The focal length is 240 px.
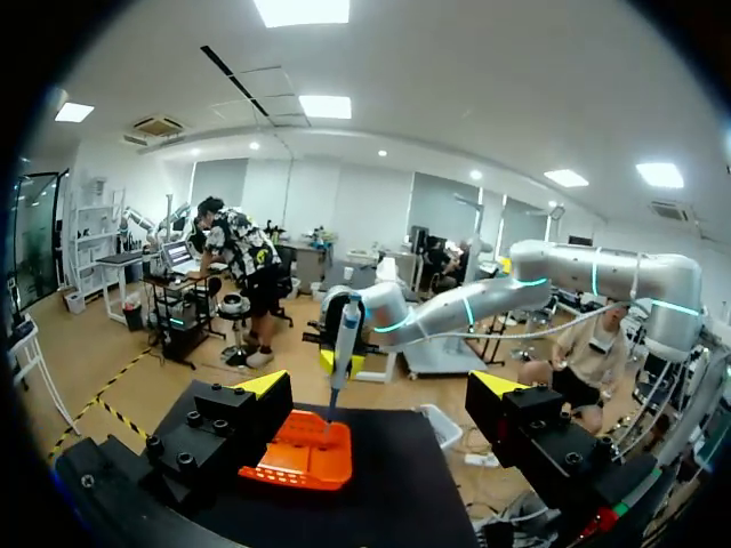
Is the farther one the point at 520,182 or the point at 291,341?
the point at 520,182

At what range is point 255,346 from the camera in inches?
80.05

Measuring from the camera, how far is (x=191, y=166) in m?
4.16

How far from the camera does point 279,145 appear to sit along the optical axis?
3.58 metres

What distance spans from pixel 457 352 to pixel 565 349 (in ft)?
4.26

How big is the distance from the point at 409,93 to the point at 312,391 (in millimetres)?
2841

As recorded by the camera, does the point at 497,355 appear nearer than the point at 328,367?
No

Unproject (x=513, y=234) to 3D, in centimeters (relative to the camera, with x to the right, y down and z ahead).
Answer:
(350.1, -128.0, 540.4)

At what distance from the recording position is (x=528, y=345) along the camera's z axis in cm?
278.4

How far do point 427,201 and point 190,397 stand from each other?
210.33 inches

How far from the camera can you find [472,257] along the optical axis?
2146mm

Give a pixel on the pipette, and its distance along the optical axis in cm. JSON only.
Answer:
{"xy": [344, 341], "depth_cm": 32.6}

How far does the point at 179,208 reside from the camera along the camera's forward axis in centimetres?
229.8

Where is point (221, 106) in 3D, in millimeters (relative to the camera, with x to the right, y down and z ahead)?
(-1947, -2236, 1939)

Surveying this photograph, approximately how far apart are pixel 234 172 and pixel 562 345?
20.194 feet

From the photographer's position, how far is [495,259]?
5493mm

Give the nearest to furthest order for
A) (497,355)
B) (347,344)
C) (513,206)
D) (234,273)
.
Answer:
(347,344), (234,273), (497,355), (513,206)

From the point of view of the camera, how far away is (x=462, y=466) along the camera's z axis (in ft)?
3.54
